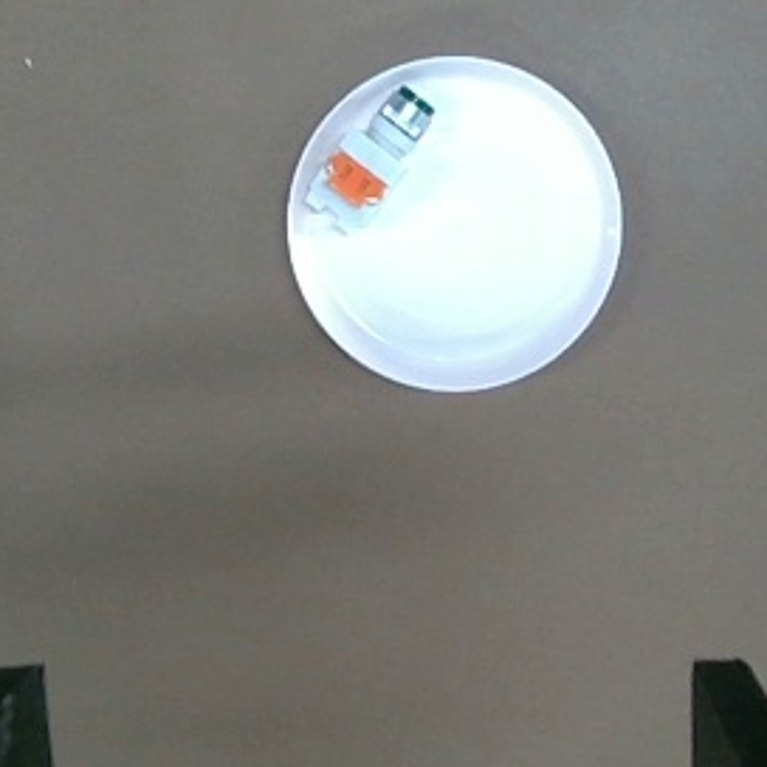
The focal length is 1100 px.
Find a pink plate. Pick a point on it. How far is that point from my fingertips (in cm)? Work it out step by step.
Where the fingertips would meet: at (371, 683), depth ~ 16.4 cm
Pink plate: at (480, 269), depth ~ 61.7 cm
Ahead = object depth - fingertip depth = 61.7 - 16.4 = 45.3 cm
Right of the fingertips ~ 3.2 cm
Down from the fingertips ~ -6.9 cm
Total distance = sqrt(ahead**2 + right**2 + down**2) = sqrt(45.3**2 + 3.2**2 + (-6.9)**2) = 45.9 cm
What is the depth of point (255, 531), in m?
0.635
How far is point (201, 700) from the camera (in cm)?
64.5
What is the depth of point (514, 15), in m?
0.606
